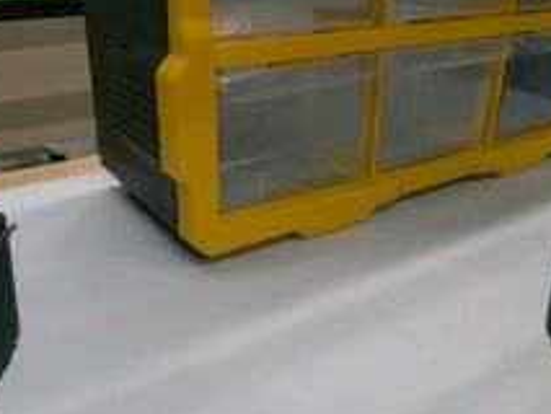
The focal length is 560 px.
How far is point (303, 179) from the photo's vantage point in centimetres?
34.6

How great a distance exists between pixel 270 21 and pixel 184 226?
0.12 metres

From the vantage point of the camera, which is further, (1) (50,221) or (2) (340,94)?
(1) (50,221)

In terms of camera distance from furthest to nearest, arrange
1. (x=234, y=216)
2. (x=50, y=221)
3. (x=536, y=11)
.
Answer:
(x=536, y=11) > (x=50, y=221) > (x=234, y=216)

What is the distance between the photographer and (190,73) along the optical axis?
0.851 feet

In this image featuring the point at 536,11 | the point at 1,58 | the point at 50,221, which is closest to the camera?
the point at 50,221

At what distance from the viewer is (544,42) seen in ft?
1.38

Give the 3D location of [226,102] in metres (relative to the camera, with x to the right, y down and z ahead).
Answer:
(-0.025, -0.052, 0.278)

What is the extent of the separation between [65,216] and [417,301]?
230 millimetres

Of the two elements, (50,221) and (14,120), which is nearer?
(50,221)

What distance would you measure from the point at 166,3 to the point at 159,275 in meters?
0.14

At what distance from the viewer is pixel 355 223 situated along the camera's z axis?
1.201 feet

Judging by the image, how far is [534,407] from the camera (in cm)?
22.5

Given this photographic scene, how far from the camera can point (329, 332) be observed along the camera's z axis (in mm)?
263

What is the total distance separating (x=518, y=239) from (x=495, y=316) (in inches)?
3.55

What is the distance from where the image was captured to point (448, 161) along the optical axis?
1.346ft

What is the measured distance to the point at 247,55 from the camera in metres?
0.28

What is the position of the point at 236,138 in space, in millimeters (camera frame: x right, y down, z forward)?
(-22, -38, 308)

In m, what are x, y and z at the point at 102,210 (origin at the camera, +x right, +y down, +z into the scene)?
(-0.120, 0.003, 0.378)

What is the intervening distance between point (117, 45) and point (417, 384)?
0.24 meters

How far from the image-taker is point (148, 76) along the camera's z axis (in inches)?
11.54

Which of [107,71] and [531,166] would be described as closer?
[107,71]

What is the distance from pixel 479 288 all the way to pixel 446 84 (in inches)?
6.24
